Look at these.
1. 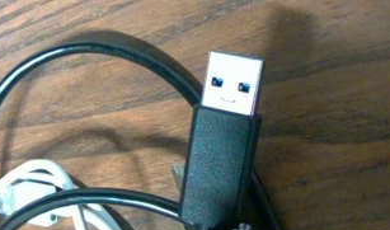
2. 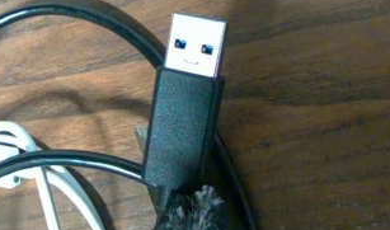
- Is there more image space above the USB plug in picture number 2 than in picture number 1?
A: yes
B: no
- B
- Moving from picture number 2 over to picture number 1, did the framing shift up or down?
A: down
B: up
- B
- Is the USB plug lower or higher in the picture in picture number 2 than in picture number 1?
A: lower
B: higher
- B
